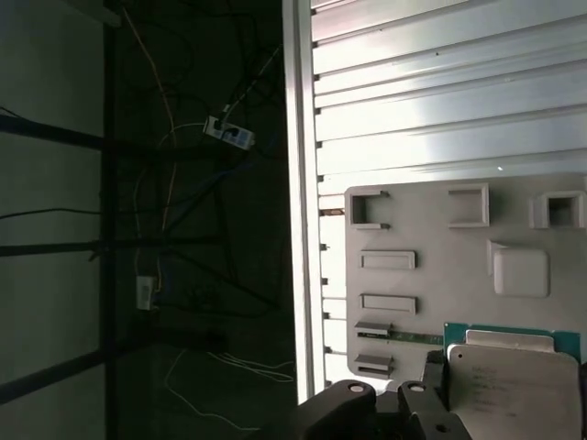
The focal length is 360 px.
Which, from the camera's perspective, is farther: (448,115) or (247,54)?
(247,54)

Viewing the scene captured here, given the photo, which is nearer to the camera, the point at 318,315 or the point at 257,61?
the point at 318,315

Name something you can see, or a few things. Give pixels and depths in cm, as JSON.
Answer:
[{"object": "tray", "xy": [431, 303], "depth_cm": 29.4}]

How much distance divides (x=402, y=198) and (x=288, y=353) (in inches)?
40.02

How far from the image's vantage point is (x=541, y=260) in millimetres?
188

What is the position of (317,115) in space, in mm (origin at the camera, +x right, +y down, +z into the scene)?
(24, -104, 339)

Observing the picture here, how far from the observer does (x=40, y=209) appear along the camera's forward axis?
125.3 centimetres

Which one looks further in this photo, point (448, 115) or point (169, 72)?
point (169, 72)

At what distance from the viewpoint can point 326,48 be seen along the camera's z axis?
0.335m

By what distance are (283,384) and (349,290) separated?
3.347ft

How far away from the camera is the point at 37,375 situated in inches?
49.72

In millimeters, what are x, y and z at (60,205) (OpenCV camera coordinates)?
(-845, -78, 1314)

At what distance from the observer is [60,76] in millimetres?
1351

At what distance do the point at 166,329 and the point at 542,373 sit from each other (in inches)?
56.98

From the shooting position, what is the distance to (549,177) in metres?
0.270

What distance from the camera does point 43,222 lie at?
126.8 cm

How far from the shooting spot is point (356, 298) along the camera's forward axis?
0.315m

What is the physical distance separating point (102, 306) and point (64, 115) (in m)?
0.765
